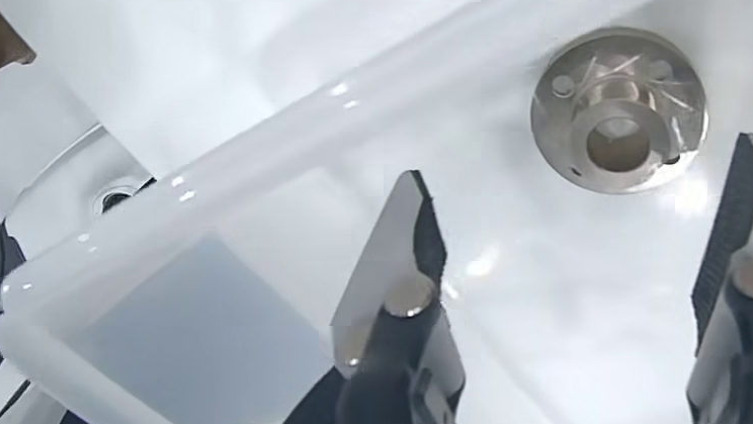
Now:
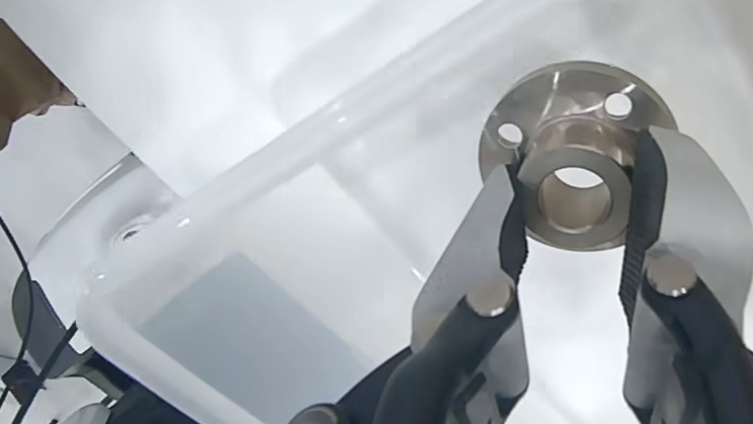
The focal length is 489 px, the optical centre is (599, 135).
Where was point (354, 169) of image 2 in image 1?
[350, 159]
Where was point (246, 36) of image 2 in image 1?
out of view
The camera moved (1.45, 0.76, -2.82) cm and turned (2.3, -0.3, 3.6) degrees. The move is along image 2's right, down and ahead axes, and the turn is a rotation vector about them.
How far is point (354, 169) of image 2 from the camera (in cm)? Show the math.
Same point in image 1: (350, 159)
Lens distortion: small
Without the rotation = (350, 159) rotated by (-2.3, 0.3, -3.6) degrees = (355, 194)
Shift in y = 194 − 169 = 25 px
Pixels from centre = 194 − 135 = 59 px
Depth = (focal length × move down − pixels from centre × move ahead) / shift = (489 × 0.76 − 59 × (-2.82)) / 25 = (371.64 − (-166.38)) / 25 = 538.02 / 25 = 21.5 cm
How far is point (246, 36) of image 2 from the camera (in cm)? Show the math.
Same point in image 1: out of view, so can't triangulate
Estimated depth ≈ 18.5 cm
